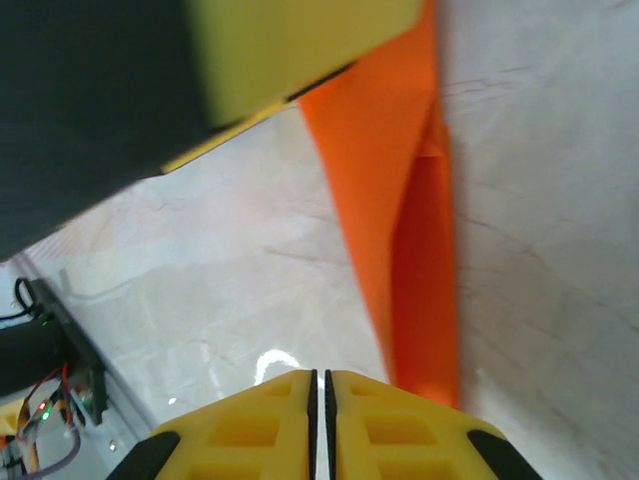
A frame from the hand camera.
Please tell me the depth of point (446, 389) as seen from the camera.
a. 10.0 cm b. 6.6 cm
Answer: a.
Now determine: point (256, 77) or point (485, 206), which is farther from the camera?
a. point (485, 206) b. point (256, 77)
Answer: a.
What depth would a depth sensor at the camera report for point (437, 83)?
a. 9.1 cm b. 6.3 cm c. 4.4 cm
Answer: a.
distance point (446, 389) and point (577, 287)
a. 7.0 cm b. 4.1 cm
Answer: b.
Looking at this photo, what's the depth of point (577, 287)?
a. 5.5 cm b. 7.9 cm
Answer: b.
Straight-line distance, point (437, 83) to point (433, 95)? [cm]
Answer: 0.4 cm.
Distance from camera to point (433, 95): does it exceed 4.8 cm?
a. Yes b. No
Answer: a.
